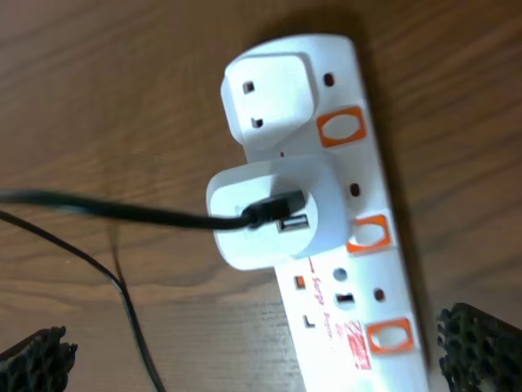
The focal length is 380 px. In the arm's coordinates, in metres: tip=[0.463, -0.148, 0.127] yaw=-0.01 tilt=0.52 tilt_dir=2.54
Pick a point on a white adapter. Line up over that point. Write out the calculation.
White adapter: at (293, 93)
Spot straight below the gripper: (332, 250)
Error right in the image ≈ -0.021 m
Error up in the image ≈ 0.077 m
Image right, in the arm's axes = (cos(yaw), sin(yaw)) = (cos(-0.01), sin(-0.01)) = (1.000, -0.010)
Image up, in the arm's axes = (-sin(yaw), cos(yaw)) = (0.010, 1.000)
Move = error right * image right + error up * image up = -0.021 * (1.000, -0.010) + 0.077 * (0.010, 1.000) = (-0.020, 0.077) m
Goal = tip + move = (0.463, -0.148) + (-0.020, 0.077) = (0.443, -0.071) m
Length of the move = sqrt((-0.020)^2 + 0.077^2) = 0.080 m
Lined up to begin with (within 0.02 m)? 0.080 >= 0.02, so no
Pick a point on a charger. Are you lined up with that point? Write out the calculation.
Charger: at (259, 247)
Spot straight below the gripper: (332, 250)
Error right in the image ≈ -0.028 m
Error up in the image ≈ 0.006 m
Image right, in the arm's axes = (cos(yaw), sin(yaw)) = (cos(-0.01), sin(-0.01)) = (1.000, -0.010)
Image up, in the arm's axes = (-sin(yaw), cos(yaw)) = (0.010, 1.000)
Move = error right * image right + error up * image up = -0.028 * (1.000, -0.010) + 0.006 * (0.010, 1.000) = (-0.028, 0.006) m
Goal = tip + move = (0.463, -0.148) + (-0.028, 0.006) = (0.435, -0.142) m
Length of the move = sqrt((-0.028)^2 + 0.006^2) = 0.029 m
Lined up (within 0.02 m)? 0.029 >= 0.02, so no
